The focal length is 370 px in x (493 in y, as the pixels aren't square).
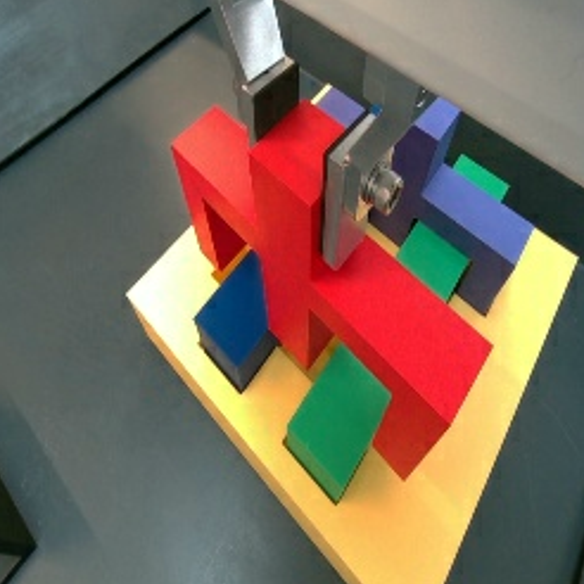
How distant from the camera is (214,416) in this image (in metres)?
0.259

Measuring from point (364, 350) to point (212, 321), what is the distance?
10.0 centimetres

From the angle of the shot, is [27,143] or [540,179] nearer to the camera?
[540,179]

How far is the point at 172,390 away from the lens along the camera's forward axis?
281 mm

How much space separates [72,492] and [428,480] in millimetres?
234

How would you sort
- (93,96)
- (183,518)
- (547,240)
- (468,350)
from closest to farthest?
(468,350) → (183,518) → (547,240) → (93,96)

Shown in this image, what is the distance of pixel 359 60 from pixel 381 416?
0.298m

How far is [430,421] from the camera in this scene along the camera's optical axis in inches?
5.27

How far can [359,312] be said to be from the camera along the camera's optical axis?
0.472ft

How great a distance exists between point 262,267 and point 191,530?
0.154 meters

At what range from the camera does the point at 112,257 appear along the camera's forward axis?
328 mm

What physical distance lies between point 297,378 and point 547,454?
190 mm

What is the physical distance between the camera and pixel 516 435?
0.896 ft

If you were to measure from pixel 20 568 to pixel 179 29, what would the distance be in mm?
451

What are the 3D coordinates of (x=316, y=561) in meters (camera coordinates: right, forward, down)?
(0.016, 0.239, 0.131)

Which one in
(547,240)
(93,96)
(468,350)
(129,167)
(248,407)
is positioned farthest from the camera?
(93,96)

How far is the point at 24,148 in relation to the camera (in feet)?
1.244

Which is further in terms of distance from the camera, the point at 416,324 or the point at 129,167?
the point at 129,167

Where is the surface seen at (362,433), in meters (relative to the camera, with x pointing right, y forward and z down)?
(0.035, 0.187, 0.053)

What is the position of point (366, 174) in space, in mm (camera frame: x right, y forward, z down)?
(22, 111, -26)

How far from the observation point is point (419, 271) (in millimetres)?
231

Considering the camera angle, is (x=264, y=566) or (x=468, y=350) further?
(x=264, y=566)

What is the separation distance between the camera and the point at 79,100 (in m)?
0.399
